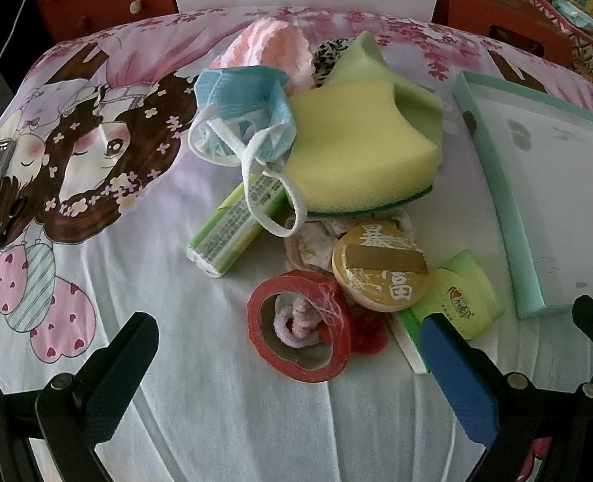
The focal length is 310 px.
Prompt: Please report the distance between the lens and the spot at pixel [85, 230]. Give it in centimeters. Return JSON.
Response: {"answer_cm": 18.8}

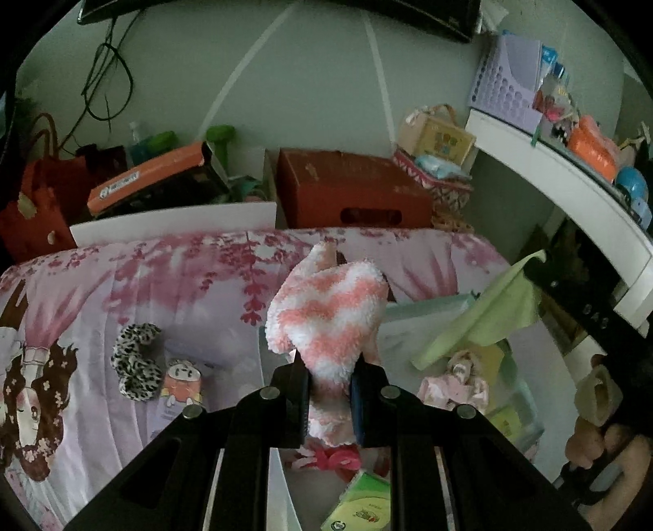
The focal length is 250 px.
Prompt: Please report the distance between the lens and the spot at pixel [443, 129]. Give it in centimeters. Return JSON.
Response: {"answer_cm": 53.5}

